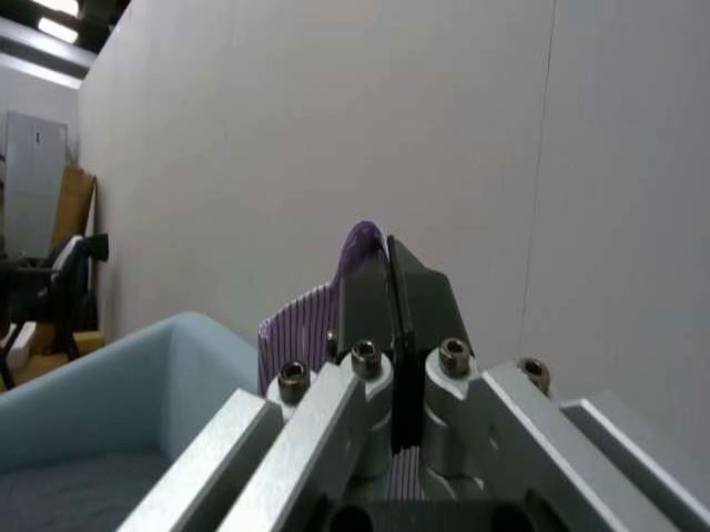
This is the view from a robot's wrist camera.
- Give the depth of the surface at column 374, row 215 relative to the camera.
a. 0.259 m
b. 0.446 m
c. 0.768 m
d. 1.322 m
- c.
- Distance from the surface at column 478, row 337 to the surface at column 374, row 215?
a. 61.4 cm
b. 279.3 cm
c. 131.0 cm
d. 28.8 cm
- d.
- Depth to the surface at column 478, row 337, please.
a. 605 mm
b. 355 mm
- a.
